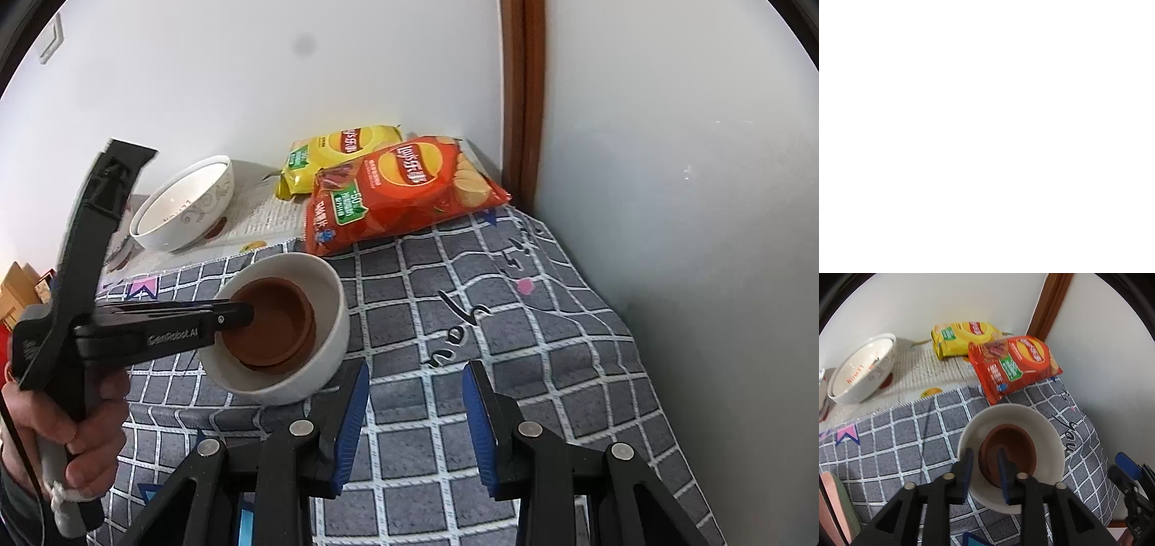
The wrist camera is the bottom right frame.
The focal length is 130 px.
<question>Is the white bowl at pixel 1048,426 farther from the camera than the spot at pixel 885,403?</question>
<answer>no</answer>
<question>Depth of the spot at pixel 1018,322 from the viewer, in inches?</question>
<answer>13.8 inches</answer>
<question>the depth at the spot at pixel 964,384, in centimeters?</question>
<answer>21.8 centimeters</answer>
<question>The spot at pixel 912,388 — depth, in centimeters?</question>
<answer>20.7 centimeters</answer>
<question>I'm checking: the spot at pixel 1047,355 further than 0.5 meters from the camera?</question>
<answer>no</answer>
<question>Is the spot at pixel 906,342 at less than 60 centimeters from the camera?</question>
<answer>yes</answer>
